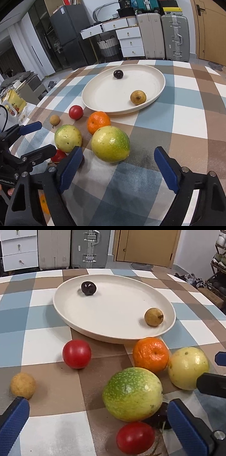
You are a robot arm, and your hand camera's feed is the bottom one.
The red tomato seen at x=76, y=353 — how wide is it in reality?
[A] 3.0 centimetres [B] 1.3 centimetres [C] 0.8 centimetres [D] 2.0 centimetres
A
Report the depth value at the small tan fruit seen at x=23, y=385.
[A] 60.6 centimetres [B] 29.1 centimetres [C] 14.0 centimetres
C
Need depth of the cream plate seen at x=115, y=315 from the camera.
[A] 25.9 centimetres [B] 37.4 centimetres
A
